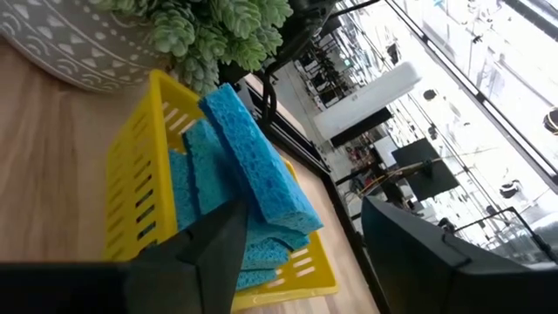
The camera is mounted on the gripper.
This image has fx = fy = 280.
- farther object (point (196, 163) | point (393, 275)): point (196, 163)
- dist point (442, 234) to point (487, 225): 425.3cm
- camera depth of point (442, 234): 7.3cm
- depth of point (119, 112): 17.9cm
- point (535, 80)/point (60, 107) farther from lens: point (535, 80)
